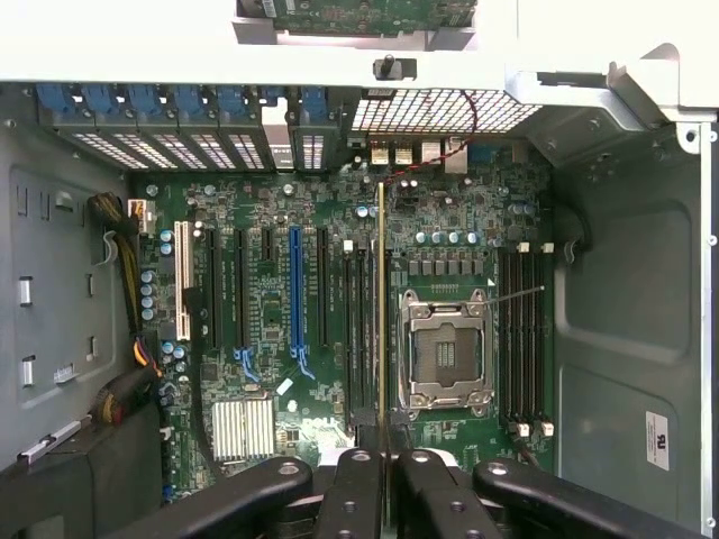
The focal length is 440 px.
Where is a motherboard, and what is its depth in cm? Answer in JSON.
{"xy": [261, 264], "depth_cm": 33.5}
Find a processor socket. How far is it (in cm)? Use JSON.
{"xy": [445, 370], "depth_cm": 34.8}
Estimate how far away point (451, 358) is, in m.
0.350
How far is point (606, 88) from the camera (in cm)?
22.2
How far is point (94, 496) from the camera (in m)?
0.217
